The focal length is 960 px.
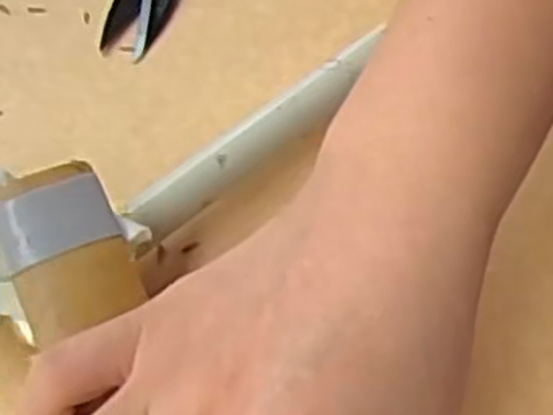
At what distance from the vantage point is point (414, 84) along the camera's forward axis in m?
0.242

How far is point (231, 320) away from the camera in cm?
22.8

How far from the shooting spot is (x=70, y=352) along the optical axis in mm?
235

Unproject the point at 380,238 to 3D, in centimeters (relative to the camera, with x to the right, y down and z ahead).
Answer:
(2.5, 0.7, 22.9)

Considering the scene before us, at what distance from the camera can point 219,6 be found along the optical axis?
1.201ft

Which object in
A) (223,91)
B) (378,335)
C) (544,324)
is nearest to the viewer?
(378,335)

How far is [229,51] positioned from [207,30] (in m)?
0.012

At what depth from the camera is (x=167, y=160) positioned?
13.00 inches

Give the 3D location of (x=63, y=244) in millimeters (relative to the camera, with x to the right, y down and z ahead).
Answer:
(-57, 10, 263)

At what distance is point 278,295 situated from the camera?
0.228 metres

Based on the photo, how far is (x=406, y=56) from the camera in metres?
0.246

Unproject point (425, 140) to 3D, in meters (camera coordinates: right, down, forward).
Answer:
(0.037, -0.017, 0.236)

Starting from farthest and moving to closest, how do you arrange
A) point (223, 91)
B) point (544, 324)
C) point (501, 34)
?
1. point (223, 91)
2. point (544, 324)
3. point (501, 34)

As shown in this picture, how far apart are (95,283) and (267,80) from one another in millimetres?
123

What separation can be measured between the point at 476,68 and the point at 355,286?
0.064 meters

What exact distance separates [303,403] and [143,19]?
19.6cm

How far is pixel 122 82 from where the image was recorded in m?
0.349

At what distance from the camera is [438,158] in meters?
0.233

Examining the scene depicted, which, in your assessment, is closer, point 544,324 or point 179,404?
point 179,404

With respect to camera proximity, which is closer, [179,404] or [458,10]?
[179,404]

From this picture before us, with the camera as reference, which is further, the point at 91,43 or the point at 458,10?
the point at 91,43
